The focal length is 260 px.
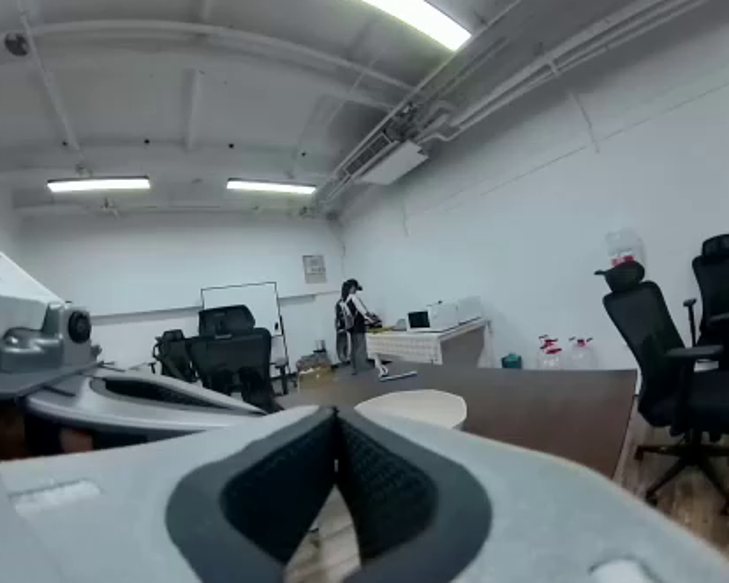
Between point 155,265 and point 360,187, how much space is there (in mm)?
3961

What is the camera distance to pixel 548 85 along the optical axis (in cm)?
226.0

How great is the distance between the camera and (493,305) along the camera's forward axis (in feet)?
10.293

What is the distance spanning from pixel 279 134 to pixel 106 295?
11.936 feet

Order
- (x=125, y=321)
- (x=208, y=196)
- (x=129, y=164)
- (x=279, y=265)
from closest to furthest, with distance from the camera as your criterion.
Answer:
(x=129, y=164) → (x=125, y=321) → (x=208, y=196) → (x=279, y=265)

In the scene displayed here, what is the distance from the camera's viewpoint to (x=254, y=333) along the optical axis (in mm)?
1548

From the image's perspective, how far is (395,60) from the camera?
8.010 feet

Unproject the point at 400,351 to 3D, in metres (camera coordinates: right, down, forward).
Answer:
(0.402, 0.659, 2.940)

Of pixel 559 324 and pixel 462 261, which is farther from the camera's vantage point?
pixel 462 261

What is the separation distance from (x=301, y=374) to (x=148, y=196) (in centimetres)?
398.6

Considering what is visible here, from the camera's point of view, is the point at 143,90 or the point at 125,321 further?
the point at 125,321

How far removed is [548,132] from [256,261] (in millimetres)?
4766

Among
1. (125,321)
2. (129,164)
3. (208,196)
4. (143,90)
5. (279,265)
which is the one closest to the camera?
(143,90)

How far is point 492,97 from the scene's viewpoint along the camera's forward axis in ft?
7.383

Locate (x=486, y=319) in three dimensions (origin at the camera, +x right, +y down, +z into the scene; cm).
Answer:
(148.2, 34.6, 315.7)

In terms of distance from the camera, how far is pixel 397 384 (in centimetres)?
121.7

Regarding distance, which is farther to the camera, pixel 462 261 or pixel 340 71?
pixel 462 261

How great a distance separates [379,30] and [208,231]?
157.81 inches

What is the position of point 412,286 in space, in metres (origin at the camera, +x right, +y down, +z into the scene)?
(0.767, -0.081, 4.240)

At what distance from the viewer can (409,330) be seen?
2.916 m

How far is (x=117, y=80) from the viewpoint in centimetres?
156.6

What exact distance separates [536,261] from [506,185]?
959 mm

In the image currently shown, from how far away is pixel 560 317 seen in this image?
8.164ft
